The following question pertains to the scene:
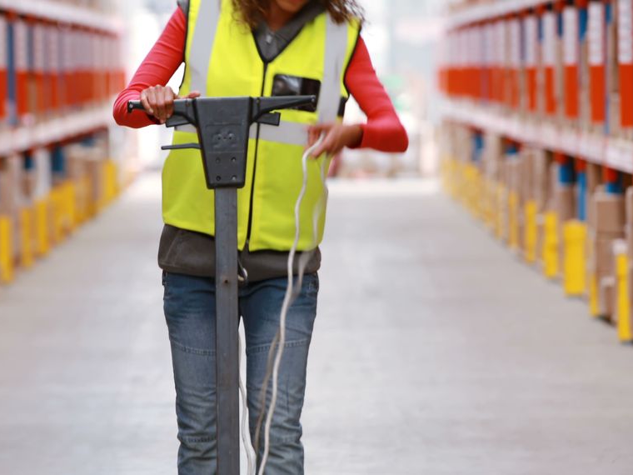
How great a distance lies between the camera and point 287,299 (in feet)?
20.6

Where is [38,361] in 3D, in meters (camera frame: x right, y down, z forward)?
(-1.43, 0.64, 15.06)

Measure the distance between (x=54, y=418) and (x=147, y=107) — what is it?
6263mm

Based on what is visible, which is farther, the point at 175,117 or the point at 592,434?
the point at 592,434

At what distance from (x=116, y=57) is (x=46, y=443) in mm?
29353

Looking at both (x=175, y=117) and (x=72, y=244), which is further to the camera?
(x=72, y=244)

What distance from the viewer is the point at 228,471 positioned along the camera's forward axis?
6336 millimetres

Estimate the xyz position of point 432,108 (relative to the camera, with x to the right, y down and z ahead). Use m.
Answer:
(2.18, -2.42, 54.92)

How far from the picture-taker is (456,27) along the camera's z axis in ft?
119

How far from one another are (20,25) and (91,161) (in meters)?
8.34

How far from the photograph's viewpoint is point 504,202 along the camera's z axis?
83.5 ft

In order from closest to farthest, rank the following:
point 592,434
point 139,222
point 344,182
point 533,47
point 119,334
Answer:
point 592,434, point 119,334, point 533,47, point 139,222, point 344,182

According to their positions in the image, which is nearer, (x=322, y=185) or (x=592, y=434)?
(x=322, y=185)

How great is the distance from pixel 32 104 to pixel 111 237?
9.06ft

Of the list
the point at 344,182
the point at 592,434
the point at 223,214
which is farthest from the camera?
the point at 344,182

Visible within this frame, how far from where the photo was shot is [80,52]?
107ft

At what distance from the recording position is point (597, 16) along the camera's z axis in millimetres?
16842

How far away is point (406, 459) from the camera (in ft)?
34.9

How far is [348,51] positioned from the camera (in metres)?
6.49

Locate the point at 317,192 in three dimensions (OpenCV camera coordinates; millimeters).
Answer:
(3, -101, 6587)

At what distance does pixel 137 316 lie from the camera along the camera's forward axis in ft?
59.4

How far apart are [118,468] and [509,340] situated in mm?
5889

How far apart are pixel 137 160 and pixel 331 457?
34283 millimetres
